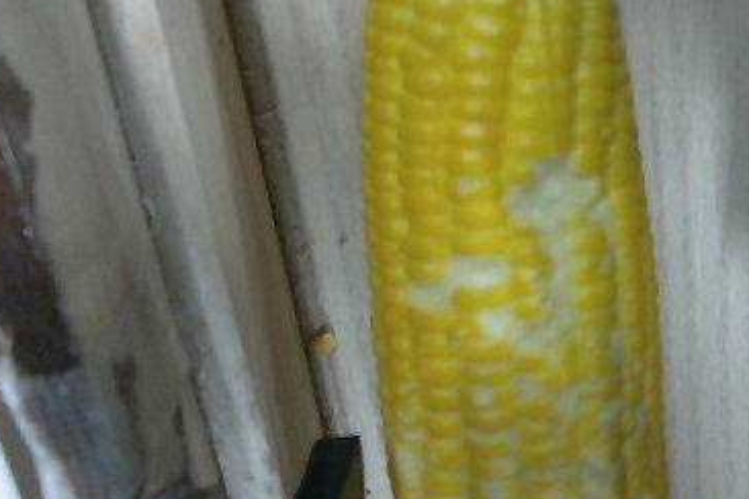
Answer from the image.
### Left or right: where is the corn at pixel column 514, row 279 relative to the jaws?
Left

